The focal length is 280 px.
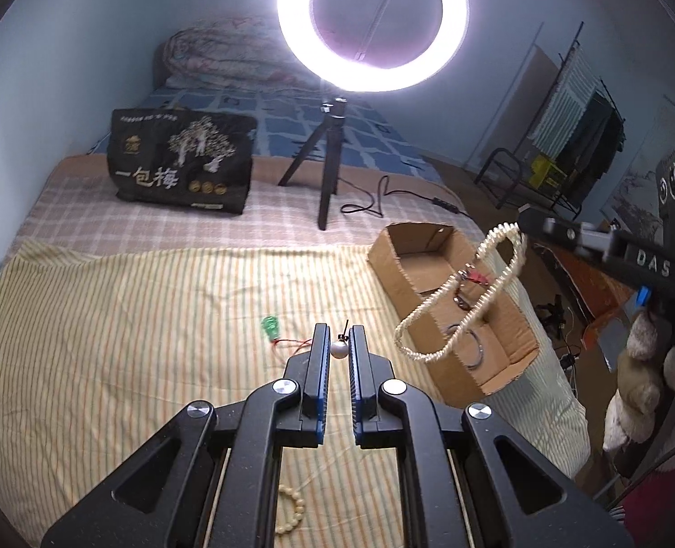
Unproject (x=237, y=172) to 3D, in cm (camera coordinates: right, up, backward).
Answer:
(-13.6, 13.8, -34.4)

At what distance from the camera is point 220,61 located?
28.60 inches

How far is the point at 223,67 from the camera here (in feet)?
2.454

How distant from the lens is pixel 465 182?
5.950 feet

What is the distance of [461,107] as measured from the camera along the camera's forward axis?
5.227 ft

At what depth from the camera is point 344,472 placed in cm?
21.5

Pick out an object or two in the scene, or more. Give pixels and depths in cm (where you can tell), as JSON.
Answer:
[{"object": "pearl necklace", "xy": [462, 294]}, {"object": "striped sheet", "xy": [133, 316], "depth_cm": 23.9}, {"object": "cream bead bracelet", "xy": [296, 515]}, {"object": "green pendant", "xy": [271, 327], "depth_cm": 29.4}, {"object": "pearl earring", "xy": [339, 348], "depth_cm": 12.0}]

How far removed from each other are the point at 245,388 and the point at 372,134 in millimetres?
909

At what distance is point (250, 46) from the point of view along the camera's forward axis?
719 millimetres

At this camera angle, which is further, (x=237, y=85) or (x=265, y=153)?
(x=237, y=85)

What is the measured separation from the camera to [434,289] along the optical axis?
0.407m

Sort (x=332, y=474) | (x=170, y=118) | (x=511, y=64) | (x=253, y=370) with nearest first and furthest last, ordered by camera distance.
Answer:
(x=332, y=474) < (x=253, y=370) < (x=170, y=118) < (x=511, y=64)

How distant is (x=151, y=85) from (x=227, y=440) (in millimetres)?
1184

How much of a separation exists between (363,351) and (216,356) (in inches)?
8.18

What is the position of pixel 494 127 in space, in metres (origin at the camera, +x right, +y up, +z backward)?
(1.269, 1.166, -1.737)

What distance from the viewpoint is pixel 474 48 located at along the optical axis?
1209 mm

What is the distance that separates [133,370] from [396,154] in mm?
857

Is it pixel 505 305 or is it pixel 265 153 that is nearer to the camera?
pixel 505 305
